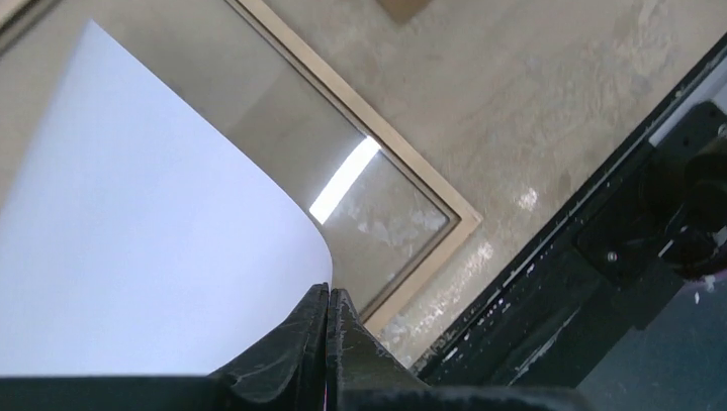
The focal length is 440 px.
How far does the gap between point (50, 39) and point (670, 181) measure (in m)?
0.573

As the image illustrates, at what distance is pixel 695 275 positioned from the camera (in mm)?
428

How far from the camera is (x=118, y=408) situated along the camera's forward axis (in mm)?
31

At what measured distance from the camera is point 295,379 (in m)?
0.072

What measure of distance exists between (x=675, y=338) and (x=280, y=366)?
485 mm

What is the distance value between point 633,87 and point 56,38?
0.552 metres

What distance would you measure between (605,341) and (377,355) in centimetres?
41.9

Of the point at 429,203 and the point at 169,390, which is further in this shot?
the point at 429,203

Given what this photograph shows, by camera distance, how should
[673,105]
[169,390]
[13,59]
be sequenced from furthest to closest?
[673,105], [13,59], [169,390]

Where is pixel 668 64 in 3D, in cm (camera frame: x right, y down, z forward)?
(30.6, -14.2, 44.5)

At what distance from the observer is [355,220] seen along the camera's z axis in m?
0.406

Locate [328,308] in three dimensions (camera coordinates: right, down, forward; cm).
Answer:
(-1.0, 2.8, 11.7)

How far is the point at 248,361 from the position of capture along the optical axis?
81 millimetres

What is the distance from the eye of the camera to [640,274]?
425 mm

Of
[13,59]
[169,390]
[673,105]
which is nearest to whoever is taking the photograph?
[169,390]

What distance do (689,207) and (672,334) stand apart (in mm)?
160

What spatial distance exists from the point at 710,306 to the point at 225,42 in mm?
535

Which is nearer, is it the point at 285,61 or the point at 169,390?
the point at 169,390

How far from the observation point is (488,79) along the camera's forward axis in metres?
0.426

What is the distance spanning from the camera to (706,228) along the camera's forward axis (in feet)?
1.115

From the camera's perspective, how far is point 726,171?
1.023 feet

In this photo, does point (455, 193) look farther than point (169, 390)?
Yes

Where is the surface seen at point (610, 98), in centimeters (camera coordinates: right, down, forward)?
(24.4, -10.6, 43.7)
